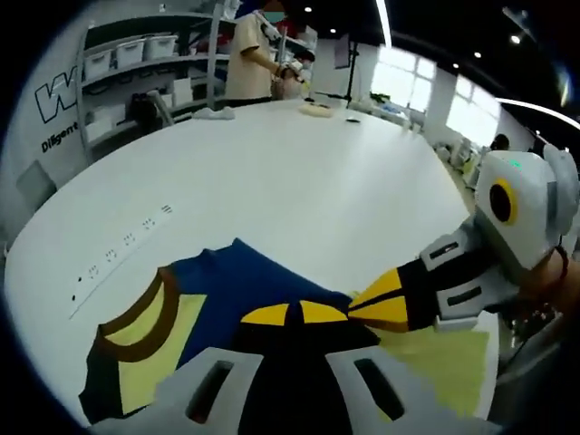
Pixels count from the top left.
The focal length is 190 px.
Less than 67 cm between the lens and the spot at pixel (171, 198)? Yes
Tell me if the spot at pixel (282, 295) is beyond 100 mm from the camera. Yes
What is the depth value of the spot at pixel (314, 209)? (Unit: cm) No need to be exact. 30 cm
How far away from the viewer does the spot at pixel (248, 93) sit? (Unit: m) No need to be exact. 1.07 m
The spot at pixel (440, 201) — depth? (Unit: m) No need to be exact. 0.39 m
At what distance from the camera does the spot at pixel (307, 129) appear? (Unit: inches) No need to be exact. 27 in
